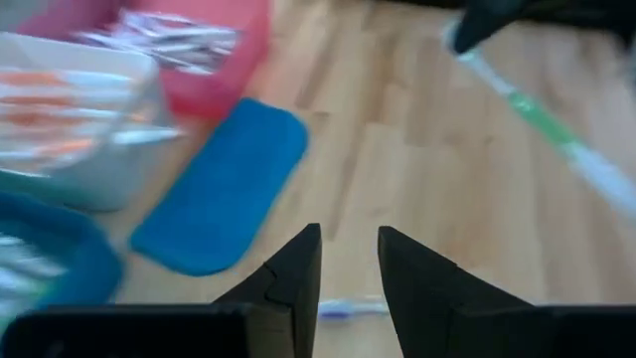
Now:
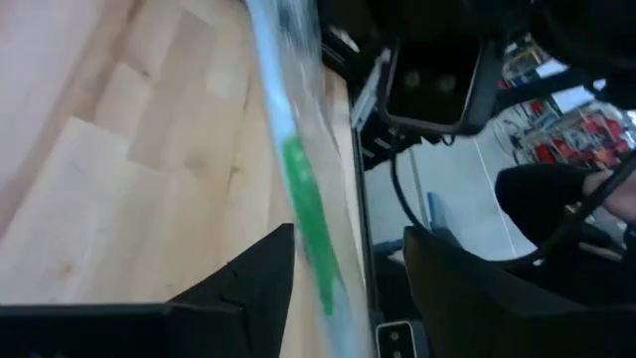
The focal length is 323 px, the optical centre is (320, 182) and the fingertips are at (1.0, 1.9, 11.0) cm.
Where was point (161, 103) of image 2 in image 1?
[420, 102]
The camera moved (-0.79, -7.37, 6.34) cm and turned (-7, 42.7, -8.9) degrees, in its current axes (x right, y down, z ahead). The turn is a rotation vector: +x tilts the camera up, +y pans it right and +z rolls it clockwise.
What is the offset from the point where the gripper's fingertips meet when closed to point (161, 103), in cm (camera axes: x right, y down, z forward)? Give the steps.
Same point in image 1: (420, 102)
Lens distortion: small
Without the rotation = (420, 102) rotated by (7, -42.7, 8.9) degrees = (182, 50)
Parallax in y = 50 - 103 = -53 px
Pixels from centre = 50 - 182 = -132 px
Depth = (focal length × move down - pixels from centre × move ahead) / parallax = (323 × (-7.37) - (-132) × 6.34) / (-53) = (-2380.51 - (-836.88)) / (-53) = -1543.63 / (-53) = 29.1 cm
Right of the camera ≈ -14.5 cm
Down from the camera ≈ -7.1 cm
From the fingertips = (right, down, depth) - fingertips = (-14.5, -7.1, 29.1) - (1.0, 1.9, 11.0) = (-15.5, -9.0, 18.1) cm
If I closed now, would that point be between the fingertips? no
